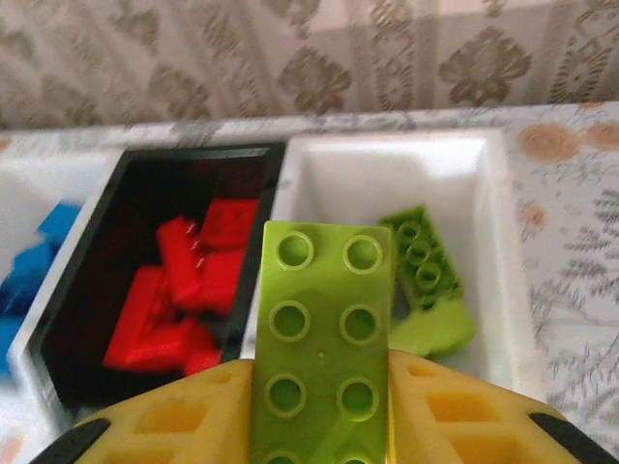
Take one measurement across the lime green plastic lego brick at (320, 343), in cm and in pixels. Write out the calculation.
True size ~ 2.9 cm
Endpoints: (256, 342), (387, 346)
Apparent size = sqrt((387 - 256)**2 + (346 - 342)**2) = 131 px
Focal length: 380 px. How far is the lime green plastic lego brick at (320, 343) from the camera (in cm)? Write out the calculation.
Depth = focal length * true size / apparent size = 380 * 2.9 / 131 = 8.4 cm
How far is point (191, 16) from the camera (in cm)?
30.2
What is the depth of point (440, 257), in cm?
22.9
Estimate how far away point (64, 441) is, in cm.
5.7
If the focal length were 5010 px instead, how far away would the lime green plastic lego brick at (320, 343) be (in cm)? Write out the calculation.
Depth = focal length * true size / apparent size = 5010 * 2.9 / 131 = 110.9 cm
